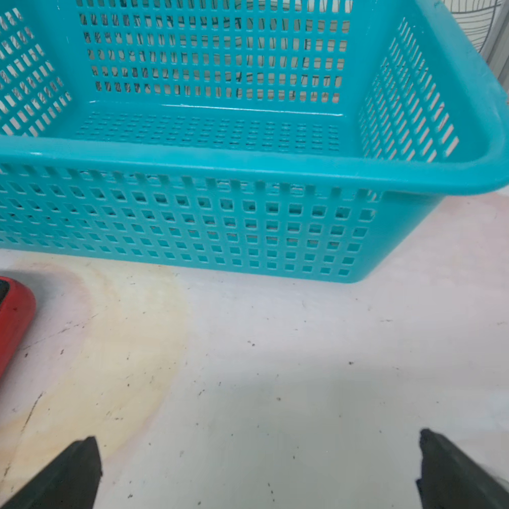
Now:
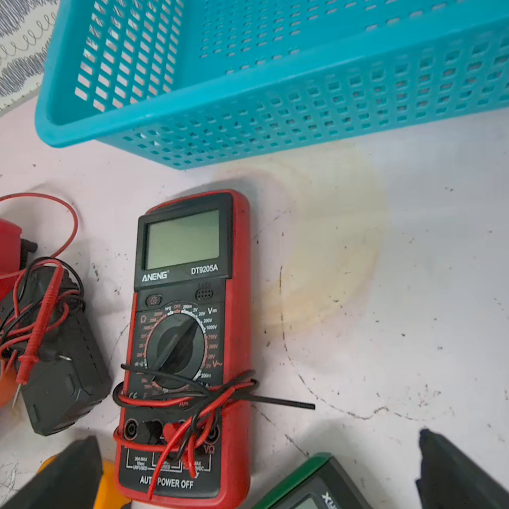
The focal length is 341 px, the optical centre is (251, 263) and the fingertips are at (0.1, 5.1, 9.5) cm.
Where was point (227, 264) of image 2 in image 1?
out of view
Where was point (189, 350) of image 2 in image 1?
out of view
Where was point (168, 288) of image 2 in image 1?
out of view
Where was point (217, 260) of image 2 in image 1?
out of view
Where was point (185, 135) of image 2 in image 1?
out of view
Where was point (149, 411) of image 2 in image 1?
out of view
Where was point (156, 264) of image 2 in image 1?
out of view
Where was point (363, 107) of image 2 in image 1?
[196, 236]
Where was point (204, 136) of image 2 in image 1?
[12, 208]
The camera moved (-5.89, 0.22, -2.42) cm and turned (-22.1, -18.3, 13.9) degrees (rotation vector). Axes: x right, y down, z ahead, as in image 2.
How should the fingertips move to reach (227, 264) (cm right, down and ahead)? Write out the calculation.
Match in image 1: out of view, so can't triangulate
Depth ≈ 22.4 cm
Right of the camera = (x - centre x) × depth / focal length = (227 - 251) × 22.4 / 341 = -1.6 cm
Down from the camera = (y - centre y) × depth / focal length = (264 - 263) × 22.4 / 341 = 0.1 cm
Offset = (right, down, depth) - fingertips = (-1.6, 0.1, 22.4) - (0.1, 5.1, 9.5) = (-1.7, -5.0, 12.9) cm
Would the fingertips close on that exact spot? no
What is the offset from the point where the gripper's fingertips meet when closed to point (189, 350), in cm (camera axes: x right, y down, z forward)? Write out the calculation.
Match in image 1: out of view, so can't triangulate
Depth ≈ 21.8 cm
Right of the camera ≈ -4.0 cm
Down from the camera ≈ 5.2 cm
Offset = (right, down, depth) - fingertips = (-4.0, 5.2, 21.8) - (0.1, 5.1, 9.5) = (-4.1, 0.1, 12.3) cm
Would the fingertips close on that exact spot? no
